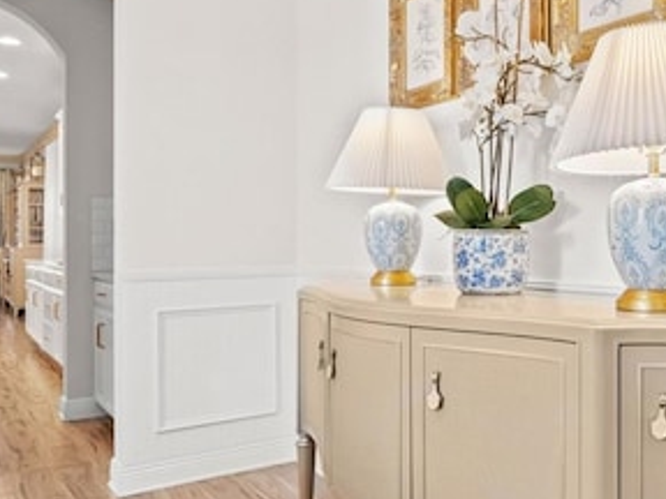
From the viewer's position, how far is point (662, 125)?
1.14m

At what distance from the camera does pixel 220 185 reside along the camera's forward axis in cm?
326

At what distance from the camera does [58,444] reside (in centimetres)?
383

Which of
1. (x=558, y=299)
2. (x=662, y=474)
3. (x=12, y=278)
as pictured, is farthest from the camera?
(x=12, y=278)

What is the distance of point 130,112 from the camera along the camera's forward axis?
10.2ft

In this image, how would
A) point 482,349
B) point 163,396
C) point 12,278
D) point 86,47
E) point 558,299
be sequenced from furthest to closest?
1. point 12,278
2. point 86,47
3. point 163,396
4. point 558,299
5. point 482,349

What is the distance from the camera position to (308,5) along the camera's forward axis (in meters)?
3.29

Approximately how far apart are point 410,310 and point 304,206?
1.93 metres

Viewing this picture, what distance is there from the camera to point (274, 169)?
3.36 meters

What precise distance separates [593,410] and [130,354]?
2.37 meters

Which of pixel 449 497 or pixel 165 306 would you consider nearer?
pixel 449 497

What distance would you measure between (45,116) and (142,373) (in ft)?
23.9

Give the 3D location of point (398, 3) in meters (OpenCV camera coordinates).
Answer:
(0.24, -0.87, 2.54)

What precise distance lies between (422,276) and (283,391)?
47.2 inches

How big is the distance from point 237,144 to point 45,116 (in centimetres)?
706

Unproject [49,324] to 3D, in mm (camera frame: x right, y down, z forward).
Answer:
(-2220, 623, 6350)

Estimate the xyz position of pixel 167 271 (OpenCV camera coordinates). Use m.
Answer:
(-0.65, 0.10, 3.14)

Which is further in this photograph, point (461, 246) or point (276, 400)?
point (276, 400)

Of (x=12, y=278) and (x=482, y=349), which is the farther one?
(x=12, y=278)

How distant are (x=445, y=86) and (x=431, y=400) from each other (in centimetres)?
123

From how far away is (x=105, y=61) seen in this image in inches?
176

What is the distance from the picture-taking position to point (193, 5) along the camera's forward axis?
10.6 feet

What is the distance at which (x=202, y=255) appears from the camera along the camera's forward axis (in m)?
3.22
